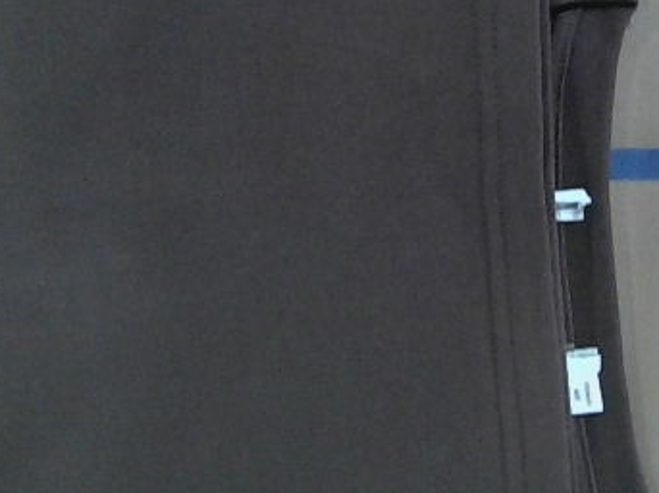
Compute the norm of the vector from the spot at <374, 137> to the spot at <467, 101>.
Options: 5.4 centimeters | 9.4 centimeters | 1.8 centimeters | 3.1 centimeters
3.1 centimeters
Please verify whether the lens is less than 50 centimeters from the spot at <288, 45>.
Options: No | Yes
Yes
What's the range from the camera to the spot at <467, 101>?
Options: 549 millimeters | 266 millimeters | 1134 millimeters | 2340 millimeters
266 millimeters
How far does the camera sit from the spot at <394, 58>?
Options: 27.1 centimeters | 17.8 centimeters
27.1 centimeters
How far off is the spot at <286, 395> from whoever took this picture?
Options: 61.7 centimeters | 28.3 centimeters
28.3 centimeters
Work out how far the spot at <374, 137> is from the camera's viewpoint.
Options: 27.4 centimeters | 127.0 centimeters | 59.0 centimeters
27.4 centimeters
